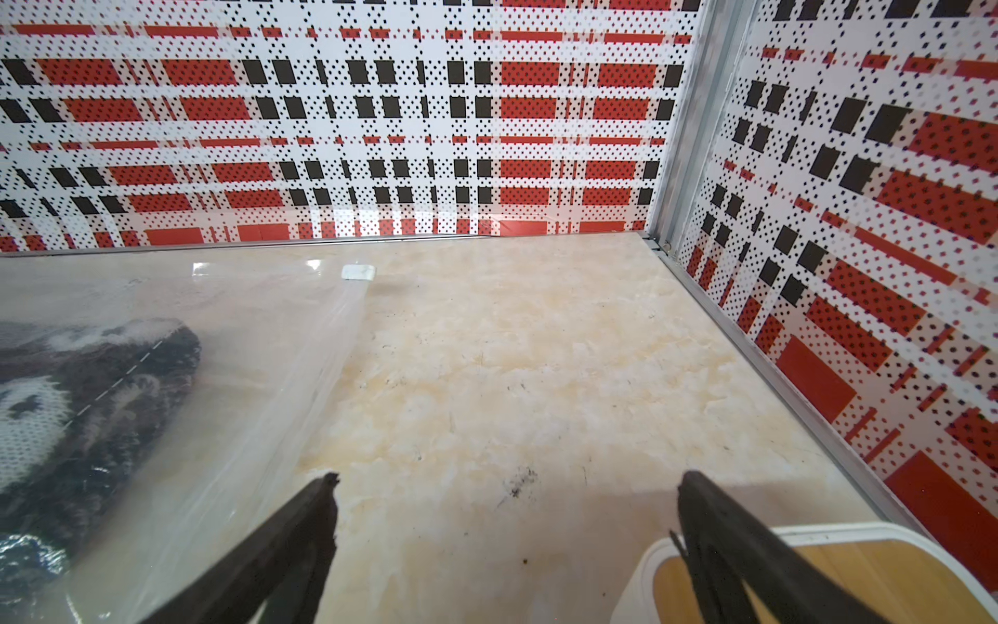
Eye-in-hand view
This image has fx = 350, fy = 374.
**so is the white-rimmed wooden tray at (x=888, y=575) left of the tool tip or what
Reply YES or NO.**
NO

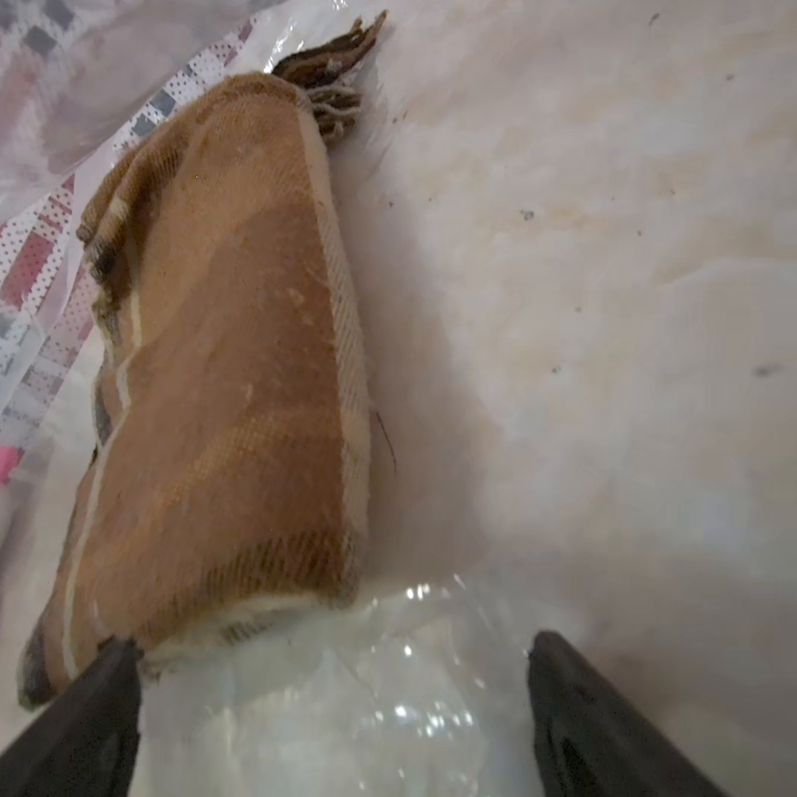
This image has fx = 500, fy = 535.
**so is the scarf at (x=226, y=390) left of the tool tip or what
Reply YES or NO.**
YES

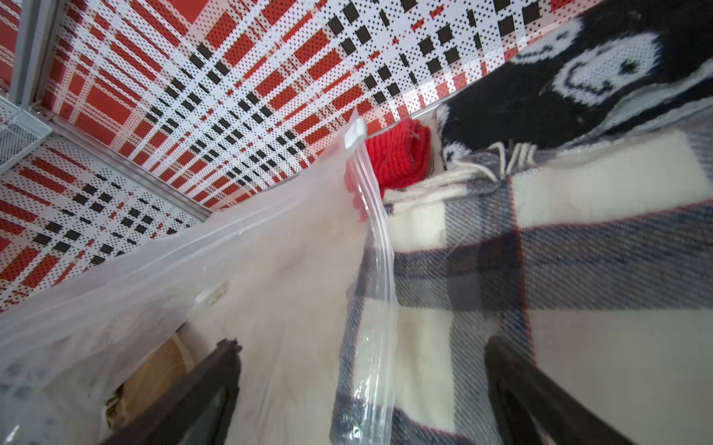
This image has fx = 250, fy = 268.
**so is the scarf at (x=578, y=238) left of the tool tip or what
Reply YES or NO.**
NO

